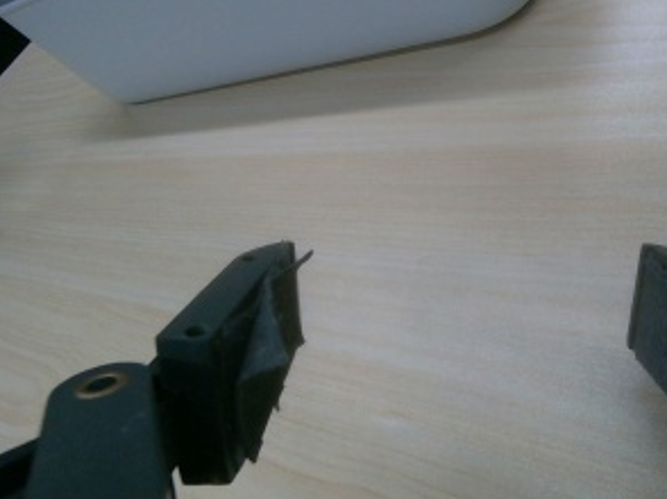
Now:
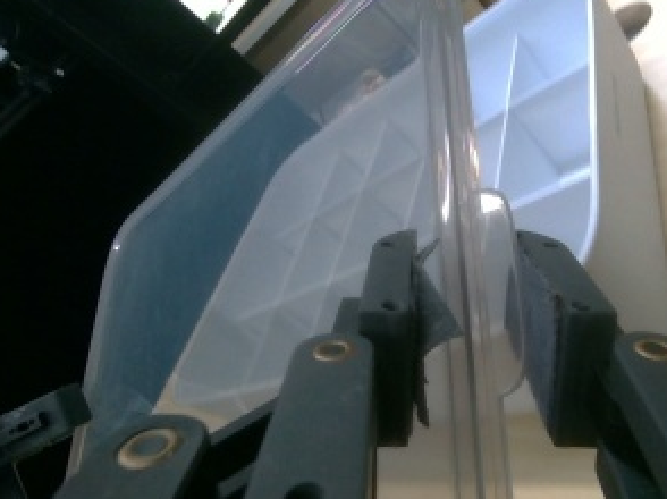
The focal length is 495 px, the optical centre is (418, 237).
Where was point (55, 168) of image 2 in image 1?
out of view
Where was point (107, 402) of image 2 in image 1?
out of view
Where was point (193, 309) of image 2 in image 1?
out of view
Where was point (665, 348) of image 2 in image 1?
on the gripper
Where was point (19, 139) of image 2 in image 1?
out of view
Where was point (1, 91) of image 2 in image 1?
out of view
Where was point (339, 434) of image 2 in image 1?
on the gripper
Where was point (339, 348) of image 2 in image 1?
on the gripper
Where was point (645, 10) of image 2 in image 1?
out of view
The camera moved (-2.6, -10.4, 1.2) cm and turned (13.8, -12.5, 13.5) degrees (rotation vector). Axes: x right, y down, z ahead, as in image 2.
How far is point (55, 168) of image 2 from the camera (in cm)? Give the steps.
Same point in image 1: out of view, so can't triangulate
Estimated depth ≈ 152.1 cm
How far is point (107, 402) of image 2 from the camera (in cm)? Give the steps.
Same point in image 1: out of view, so can't triangulate
Estimated depth ≈ 29.0 cm
